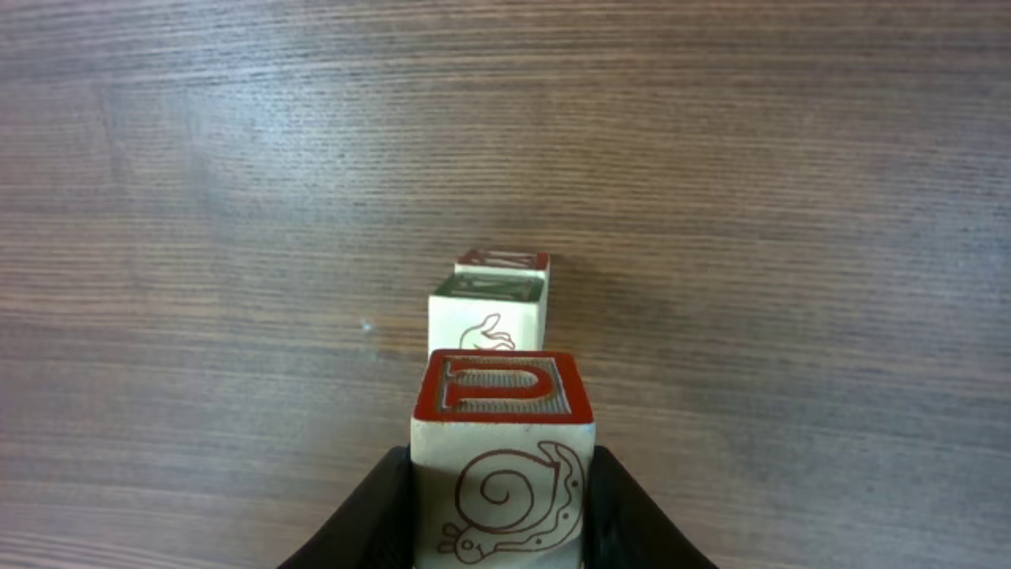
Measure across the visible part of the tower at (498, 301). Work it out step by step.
Real size ≈ 3.2 cm
Edges: (428, 301), (547, 301)
Size in pixels = 547 - 428 = 119 px
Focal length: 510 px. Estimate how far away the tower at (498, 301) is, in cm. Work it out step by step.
Depth = focal length * real size / size in pixels = 510 * 3.2 / 119 = 13.7 cm
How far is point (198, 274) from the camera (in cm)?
21.3
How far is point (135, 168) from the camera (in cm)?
20.6
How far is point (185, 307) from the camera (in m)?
0.22
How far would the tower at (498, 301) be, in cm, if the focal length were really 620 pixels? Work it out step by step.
Depth = focal length * real size / size in pixels = 620 * 3.2 / 119 = 16.7 cm
